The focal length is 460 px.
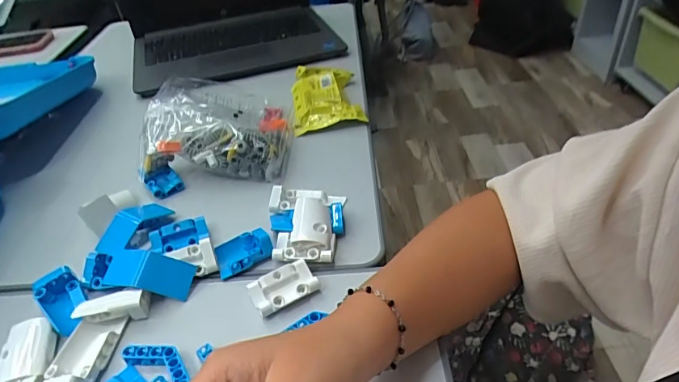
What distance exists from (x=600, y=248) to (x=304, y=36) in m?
0.58

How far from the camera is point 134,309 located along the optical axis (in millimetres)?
349

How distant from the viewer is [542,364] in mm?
802

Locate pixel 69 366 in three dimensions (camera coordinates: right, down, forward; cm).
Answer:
(-18.6, 12.0, 31.9)

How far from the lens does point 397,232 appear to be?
1294 millimetres

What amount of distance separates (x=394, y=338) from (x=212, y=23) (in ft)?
2.30

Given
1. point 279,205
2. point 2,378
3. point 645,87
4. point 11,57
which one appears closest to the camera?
point 2,378

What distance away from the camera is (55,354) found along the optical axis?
331 mm

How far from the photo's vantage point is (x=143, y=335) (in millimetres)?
350

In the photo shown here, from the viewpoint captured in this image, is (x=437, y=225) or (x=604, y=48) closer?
(x=437, y=225)

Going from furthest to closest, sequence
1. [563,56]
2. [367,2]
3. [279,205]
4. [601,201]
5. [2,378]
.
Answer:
[367,2]
[563,56]
[279,205]
[2,378]
[601,201]

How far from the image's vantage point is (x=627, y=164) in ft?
0.94

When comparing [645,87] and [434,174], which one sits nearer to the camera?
[434,174]

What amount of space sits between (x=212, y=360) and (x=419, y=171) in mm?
1271

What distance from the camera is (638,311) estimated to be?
1.037 feet

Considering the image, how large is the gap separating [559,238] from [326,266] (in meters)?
0.18

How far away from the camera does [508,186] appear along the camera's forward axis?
37.4 cm

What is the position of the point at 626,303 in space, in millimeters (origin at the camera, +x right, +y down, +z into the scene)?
(196, 76, 317)

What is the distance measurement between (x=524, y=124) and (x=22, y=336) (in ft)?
5.02

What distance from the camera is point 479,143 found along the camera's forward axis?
4.981 ft

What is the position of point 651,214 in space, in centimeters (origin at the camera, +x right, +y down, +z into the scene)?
(18.2, 1.3, 27.1)

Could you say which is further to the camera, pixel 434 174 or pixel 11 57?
pixel 434 174

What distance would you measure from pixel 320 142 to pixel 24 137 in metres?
0.35
